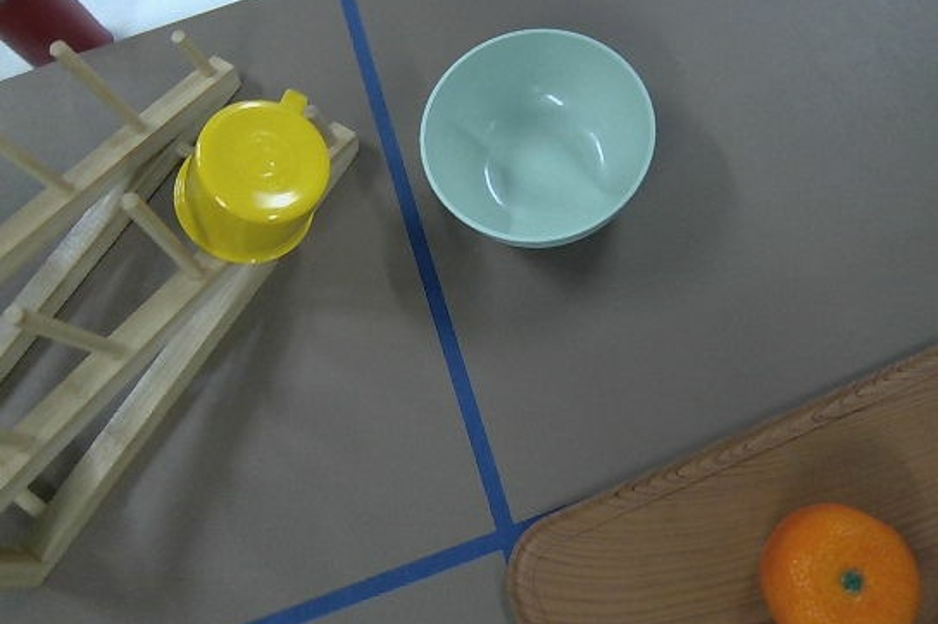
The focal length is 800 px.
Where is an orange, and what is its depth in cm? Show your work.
Location: (837, 569)
Edges: (761, 580), (919, 580)
Span in the image = 919 - 761 = 158 px
Physical span: about 7.0 cm
Depth = focal length * physical span / span in the image = 800 * 7.0 / 158 = 35.4 cm
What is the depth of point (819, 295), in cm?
47.1
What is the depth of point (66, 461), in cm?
46.7
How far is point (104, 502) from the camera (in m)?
0.456
